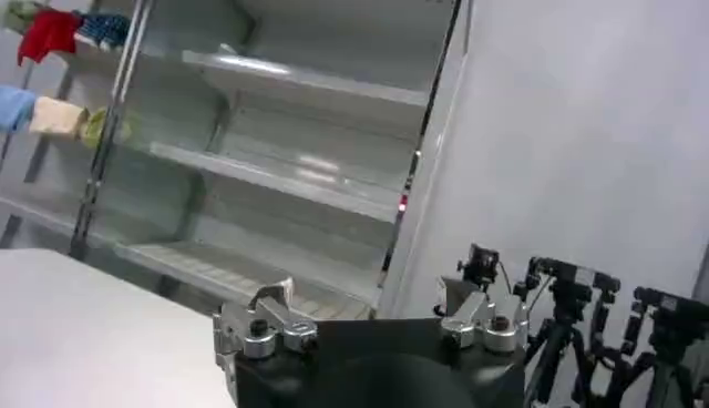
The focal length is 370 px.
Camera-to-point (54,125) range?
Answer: Maybe 1.34 metres.
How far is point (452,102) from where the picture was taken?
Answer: 1.47 metres or so.
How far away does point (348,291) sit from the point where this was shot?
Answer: Around 1.40 metres.
